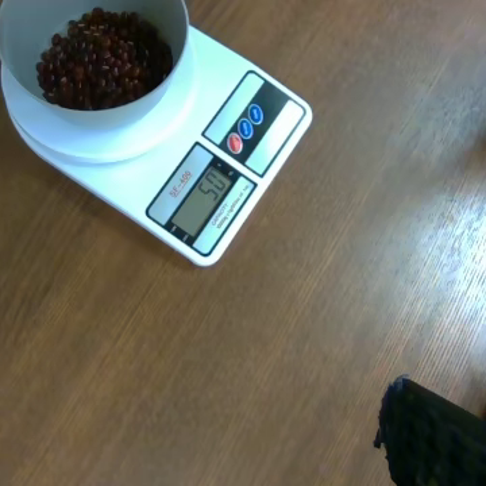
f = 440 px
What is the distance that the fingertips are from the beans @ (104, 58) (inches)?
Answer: 10.8
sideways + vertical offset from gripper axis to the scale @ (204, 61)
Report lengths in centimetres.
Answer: right by 1.5, then up by 5.0
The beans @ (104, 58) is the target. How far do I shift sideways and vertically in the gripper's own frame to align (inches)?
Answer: left by 2.2, then up by 2.1
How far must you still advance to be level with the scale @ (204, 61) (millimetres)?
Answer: 294
